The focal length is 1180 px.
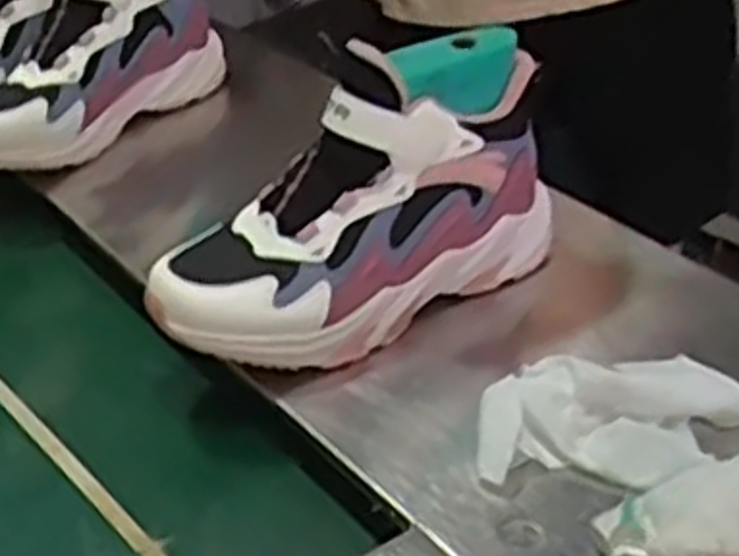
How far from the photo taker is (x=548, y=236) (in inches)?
31.61

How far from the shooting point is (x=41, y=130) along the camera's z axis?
2.966 feet

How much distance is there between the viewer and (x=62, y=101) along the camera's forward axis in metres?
0.910

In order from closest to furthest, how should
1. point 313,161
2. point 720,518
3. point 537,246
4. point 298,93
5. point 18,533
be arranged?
point 720,518
point 18,533
point 313,161
point 537,246
point 298,93

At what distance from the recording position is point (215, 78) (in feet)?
3.462

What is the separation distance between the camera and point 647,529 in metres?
0.547

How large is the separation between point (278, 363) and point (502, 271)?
17.6 cm

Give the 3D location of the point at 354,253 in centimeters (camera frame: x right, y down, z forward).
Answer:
(-1.0, -1.4, 70.4)

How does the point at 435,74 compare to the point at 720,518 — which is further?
the point at 435,74

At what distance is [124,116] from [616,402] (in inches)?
20.74

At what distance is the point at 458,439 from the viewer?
25.57 inches

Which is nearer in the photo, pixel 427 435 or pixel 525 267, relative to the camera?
pixel 427 435

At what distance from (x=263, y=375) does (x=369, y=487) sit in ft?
0.363

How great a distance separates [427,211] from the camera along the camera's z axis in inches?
28.75

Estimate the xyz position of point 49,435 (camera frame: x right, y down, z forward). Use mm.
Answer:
(-200, 98, 719)

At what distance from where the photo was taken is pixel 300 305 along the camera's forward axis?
0.685 m

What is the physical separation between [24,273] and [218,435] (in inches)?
11.33

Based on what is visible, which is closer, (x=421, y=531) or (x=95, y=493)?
(x=421, y=531)

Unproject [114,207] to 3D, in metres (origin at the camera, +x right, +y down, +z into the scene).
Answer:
(-0.219, -0.061, 1.000)

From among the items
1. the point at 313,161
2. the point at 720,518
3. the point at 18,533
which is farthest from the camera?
the point at 313,161

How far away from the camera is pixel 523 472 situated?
62.4cm

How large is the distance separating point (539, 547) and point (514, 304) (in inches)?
9.51

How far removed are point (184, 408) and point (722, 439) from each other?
0.326 metres
